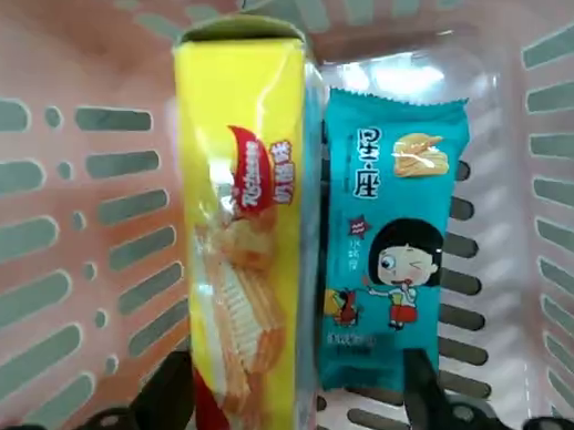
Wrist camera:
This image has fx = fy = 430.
How much approach distance remains between the fingertips and the teal packet near (396, 251)?

15 millimeters

How does the arm need to move the fingertips, in the gripper frame, to reach the yellow packet near (246, 262)?
1) left: 11 millimeters / up: 46 millimeters / back: 43 millimeters
2) left: 11 millimeters / down: 46 millimeters / back: 43 millimeters

1

Gripper aimed at the teal packet near (396, 251), within 30 millimeters?
1) Yes
2) No

2

